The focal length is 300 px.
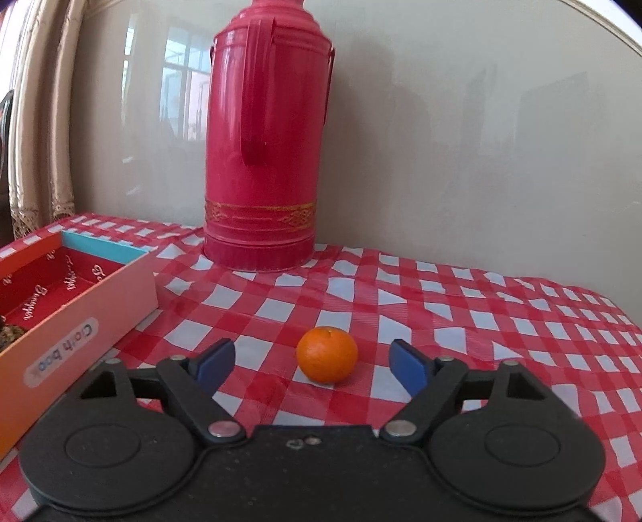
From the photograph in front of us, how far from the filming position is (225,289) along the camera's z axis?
0.985 feet

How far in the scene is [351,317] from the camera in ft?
0.90

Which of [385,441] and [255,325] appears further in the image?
[255,325]

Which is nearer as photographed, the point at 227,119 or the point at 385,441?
the point at 385,441

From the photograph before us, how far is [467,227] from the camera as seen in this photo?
1.345ft

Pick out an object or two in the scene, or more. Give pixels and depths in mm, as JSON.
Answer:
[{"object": "checked tablecloth", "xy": [482, 321], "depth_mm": 280}, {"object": "box", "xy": [80, 317], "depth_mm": 159}, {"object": "red thermos", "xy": [265, 141], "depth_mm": 278}]

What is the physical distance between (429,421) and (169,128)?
570 millimetres

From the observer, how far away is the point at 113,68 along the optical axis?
1.377 ft

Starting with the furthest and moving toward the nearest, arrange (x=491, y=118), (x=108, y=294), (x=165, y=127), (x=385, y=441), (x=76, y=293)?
(x=165, y=127) → (x=491, y=118) → (x=76, y=293) → (x=108, y=294) → (x=385, y=441)

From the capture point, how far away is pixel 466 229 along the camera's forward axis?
0.41 meters

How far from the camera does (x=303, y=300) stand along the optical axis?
294 millimetres

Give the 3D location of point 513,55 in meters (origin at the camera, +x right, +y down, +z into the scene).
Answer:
(0.305, -0.330, 0.283)

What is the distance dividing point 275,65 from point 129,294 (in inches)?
9.89

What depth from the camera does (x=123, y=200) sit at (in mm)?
532

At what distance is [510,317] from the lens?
28.6 centimetres

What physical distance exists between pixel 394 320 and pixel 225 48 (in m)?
0.34

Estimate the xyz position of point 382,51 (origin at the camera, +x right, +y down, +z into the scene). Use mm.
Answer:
(101, -321, 338)

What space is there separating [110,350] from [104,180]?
526 millimetres
